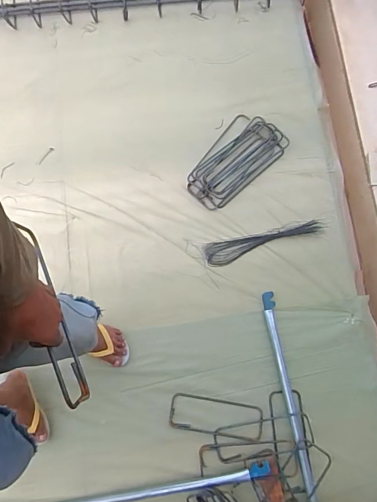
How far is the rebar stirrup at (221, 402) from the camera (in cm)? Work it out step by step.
Edge pixels: (169, 409), (262, 425)
True span ≈ 30.0 cm
Span in pixels = √((262 - 169)² + (425 - 409)²) = 94 px
Focal length ≈ 360 px
Distance from the camera = focal length × true span / span in pixels = 360 × 30.0 / 94 = 114.9 cm
